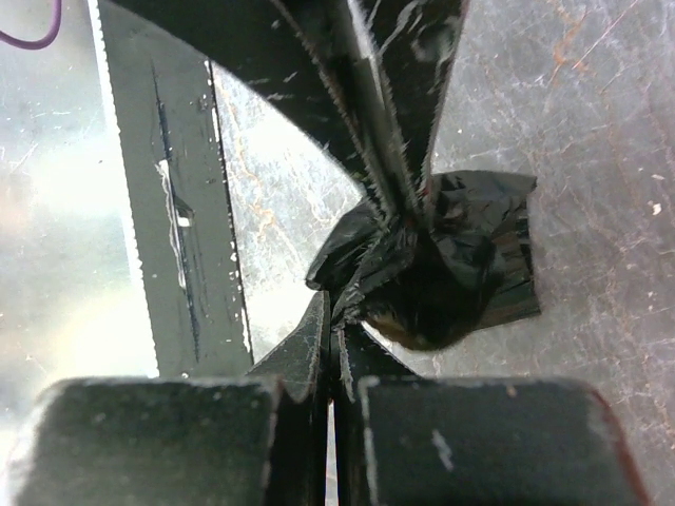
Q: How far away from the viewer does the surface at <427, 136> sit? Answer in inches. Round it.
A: 4 inches.
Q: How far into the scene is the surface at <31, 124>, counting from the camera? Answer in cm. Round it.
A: 46 centimeters.
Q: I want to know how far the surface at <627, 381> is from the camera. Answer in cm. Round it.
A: 32 centimeters.
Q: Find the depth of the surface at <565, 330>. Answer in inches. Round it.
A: 13 inches.
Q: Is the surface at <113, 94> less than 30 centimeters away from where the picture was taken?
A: No.
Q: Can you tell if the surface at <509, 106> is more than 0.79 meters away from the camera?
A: No.
